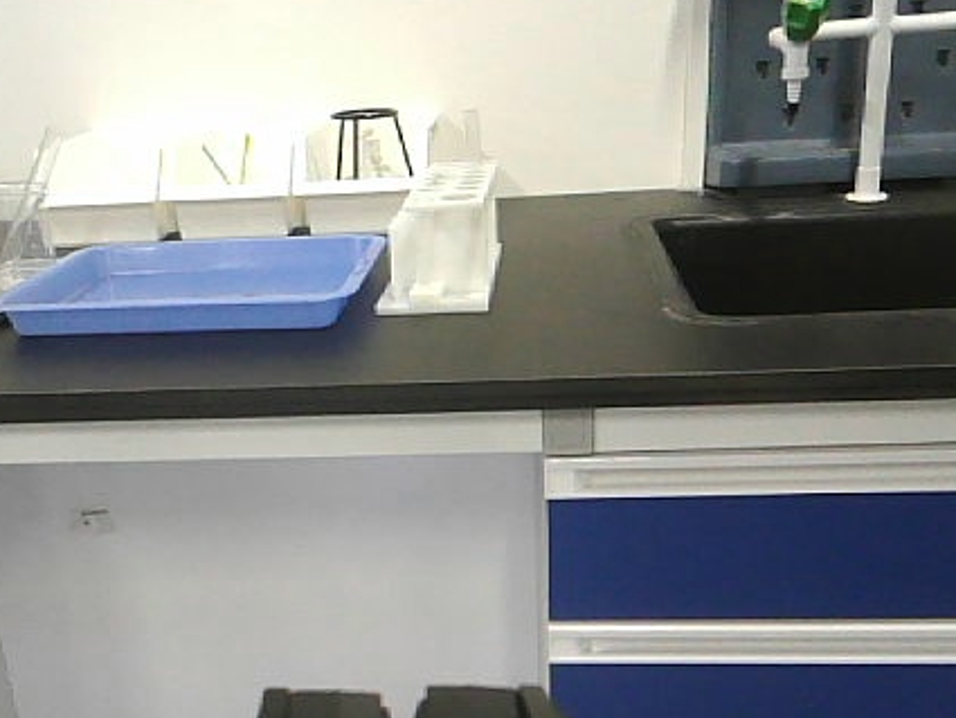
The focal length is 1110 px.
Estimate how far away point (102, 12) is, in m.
1.432
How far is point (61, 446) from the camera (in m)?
0.857
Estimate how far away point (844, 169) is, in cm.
130.4
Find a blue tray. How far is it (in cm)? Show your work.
Pixel: (250, 300)
Edge pixels: (5, 293), (362, 280)
Span in the image = sqrt((362 - 5)**2 + (293 - 280)**2) = 357 px
Physical span ~ 32.4 cm
Distance = focal length * physical span / span in the image = 1110 * 32.4 / 357 = 100.7 cm
